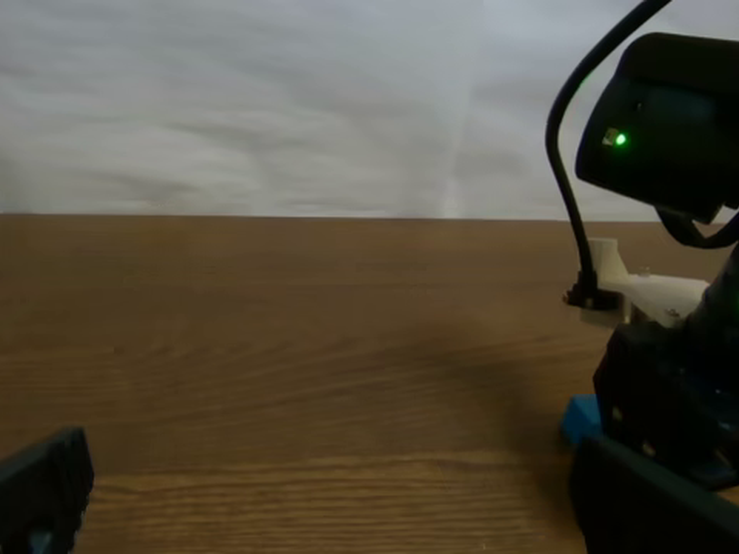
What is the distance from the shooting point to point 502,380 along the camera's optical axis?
39.8 centimetres

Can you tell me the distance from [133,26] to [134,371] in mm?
367

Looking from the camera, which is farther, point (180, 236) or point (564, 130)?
point (564, 130)

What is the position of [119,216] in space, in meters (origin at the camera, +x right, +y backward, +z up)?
(-0.307, -0.587, 0.075)

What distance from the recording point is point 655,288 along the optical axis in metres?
0.28

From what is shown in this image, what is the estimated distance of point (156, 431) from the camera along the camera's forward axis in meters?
0.31

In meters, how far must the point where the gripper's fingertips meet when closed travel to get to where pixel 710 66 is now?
0.20

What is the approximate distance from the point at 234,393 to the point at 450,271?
28.6 centimetres

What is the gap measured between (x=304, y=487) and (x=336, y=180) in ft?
1.37

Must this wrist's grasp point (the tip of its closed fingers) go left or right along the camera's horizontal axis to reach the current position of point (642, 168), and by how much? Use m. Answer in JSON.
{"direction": "right", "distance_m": 0.114}

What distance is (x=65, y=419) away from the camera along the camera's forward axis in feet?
1.01

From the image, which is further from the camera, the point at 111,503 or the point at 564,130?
the point at 564,130

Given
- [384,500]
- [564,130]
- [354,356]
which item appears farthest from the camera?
[564,130]

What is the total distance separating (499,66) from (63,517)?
626mm

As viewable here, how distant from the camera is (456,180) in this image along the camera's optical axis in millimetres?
663

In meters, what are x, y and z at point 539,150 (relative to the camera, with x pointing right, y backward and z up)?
(0.218, -0.664, 0.164)

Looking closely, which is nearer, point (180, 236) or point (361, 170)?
point (180, 236)

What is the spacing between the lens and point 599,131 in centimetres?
21.1

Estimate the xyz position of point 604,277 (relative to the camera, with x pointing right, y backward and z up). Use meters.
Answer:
(0.134, -0.300, 0.000)

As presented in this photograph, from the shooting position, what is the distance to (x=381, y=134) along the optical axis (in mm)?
611

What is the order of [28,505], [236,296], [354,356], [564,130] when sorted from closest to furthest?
[28,505] < [354,356] < [236,296] < [564,130]

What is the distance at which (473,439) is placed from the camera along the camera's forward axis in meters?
0.34

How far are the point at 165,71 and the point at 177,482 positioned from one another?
0.44 meters

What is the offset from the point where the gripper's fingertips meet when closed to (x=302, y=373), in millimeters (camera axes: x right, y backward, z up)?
(-43, -281, -37)

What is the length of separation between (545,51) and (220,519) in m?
0.59

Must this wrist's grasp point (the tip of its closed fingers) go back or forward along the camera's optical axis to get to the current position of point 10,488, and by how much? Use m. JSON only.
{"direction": "back", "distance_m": 0.025}

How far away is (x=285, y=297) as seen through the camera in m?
0.47
